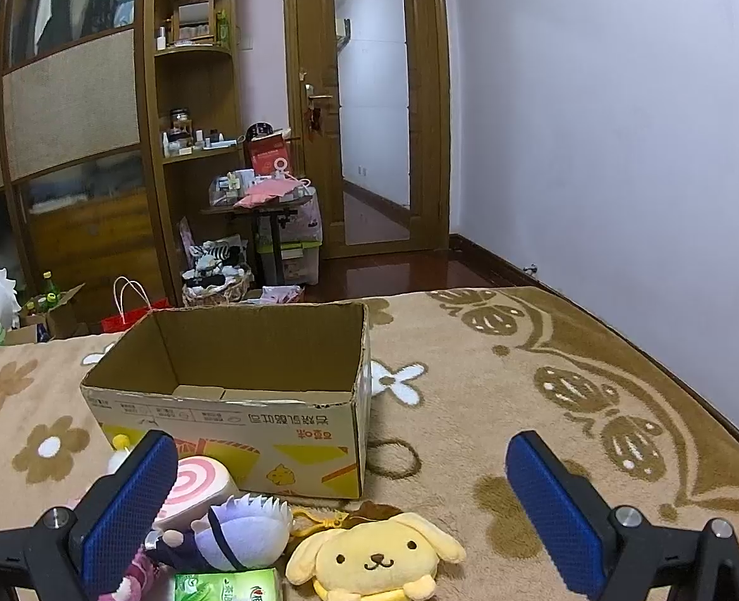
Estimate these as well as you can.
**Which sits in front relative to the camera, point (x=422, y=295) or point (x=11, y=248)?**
point (x=422, y=295)

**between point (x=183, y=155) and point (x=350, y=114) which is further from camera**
point (x=350, y=114)

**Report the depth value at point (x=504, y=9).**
~1.43 meters

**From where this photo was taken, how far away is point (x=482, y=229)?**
~2.12 meters

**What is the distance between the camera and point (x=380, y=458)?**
~0.34 meters

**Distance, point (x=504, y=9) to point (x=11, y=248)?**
~2.59 meters

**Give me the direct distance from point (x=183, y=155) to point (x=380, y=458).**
~1.37 meters

